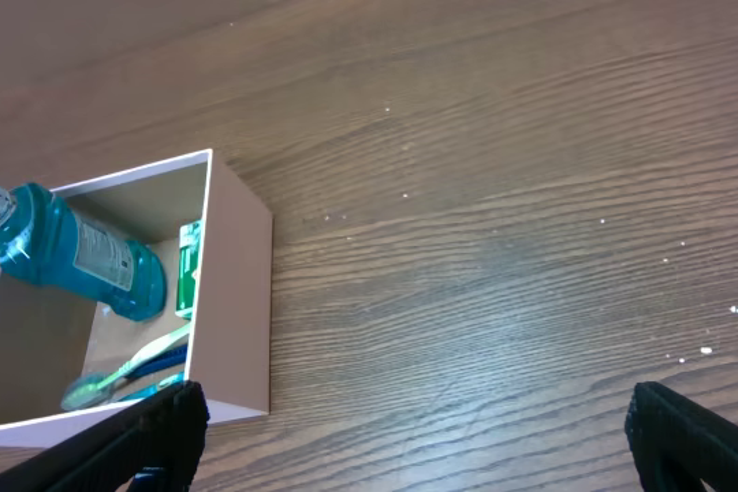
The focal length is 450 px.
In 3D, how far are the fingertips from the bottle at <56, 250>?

33.3cm

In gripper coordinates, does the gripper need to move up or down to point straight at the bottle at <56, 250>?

down

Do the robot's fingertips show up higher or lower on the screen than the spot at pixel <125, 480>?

higher

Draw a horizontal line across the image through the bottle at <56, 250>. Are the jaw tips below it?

yes

